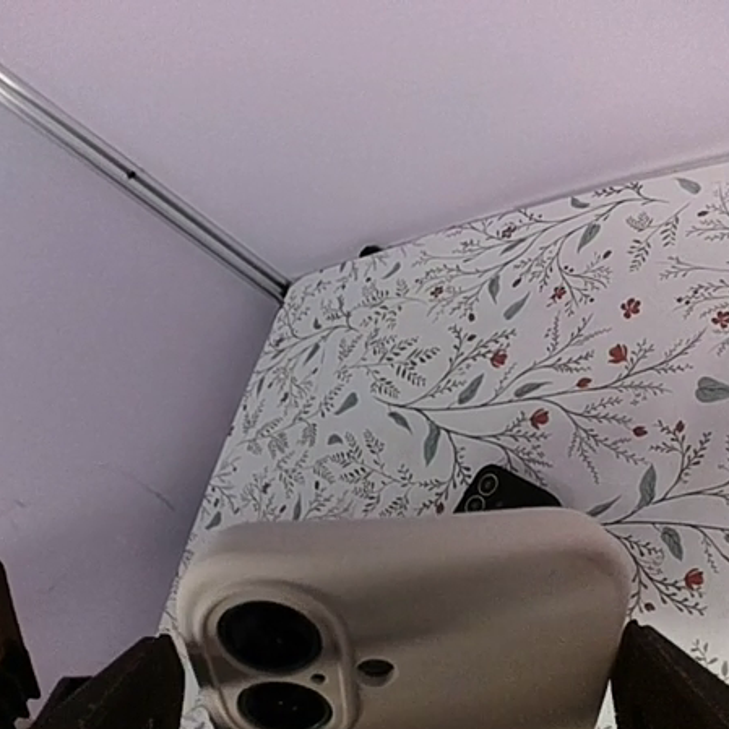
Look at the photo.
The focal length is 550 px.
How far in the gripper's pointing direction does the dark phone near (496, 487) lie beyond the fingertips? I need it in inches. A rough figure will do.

About 10 in along the axis.

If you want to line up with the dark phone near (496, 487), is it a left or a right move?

Confirmed: right.

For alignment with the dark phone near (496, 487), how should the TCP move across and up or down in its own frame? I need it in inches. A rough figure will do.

Move the gripper 3 in to the right and 5 in down.

